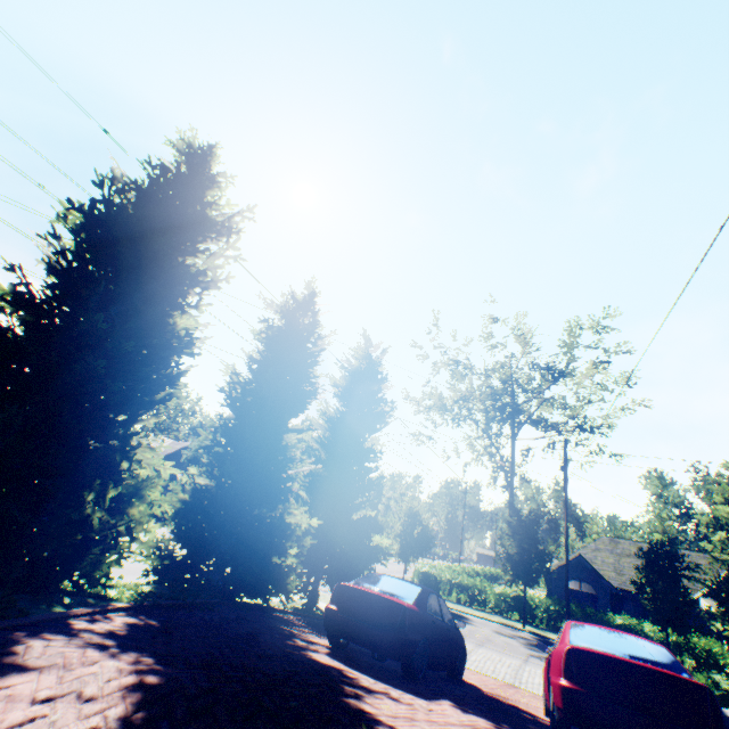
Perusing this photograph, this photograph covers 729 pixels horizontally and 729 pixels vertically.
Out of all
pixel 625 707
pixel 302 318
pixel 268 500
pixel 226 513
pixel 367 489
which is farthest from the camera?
pixel 367 489

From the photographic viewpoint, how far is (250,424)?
453 inches

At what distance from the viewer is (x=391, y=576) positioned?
8.10 metres

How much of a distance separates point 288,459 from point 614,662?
28.9 feet

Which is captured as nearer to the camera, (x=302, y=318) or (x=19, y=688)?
(x=19, y=688)

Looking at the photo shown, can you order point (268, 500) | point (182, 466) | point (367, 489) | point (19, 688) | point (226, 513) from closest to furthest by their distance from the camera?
point (19, 688), point (226, 513), point (268, 500), point (367, 489), point (182, 466)

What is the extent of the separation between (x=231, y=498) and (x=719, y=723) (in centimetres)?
991

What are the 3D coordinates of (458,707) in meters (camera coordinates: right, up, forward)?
(1.43, -5.22, 5.54)

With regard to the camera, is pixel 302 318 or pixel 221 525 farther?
pixel 302 318

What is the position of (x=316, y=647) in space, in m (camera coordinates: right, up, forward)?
(-0.93, -5.43, 6.99)

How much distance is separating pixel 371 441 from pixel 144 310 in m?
12.2

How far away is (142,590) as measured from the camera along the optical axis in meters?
7.44

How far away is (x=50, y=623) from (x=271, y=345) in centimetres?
896

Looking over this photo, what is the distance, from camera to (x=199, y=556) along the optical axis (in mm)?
9125

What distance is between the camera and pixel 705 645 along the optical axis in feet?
69.7

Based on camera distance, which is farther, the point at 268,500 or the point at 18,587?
the point at 268,500

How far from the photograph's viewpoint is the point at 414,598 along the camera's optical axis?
23.9 ft

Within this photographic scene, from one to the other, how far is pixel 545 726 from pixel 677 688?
2.40 m

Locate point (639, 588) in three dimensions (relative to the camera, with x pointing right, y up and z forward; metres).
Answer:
(15.39, -12.52, 20.39)

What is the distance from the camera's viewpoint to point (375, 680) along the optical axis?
18.9 feet

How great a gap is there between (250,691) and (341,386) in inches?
521

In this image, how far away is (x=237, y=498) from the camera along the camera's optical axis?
10.2 meters

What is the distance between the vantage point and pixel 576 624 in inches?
237
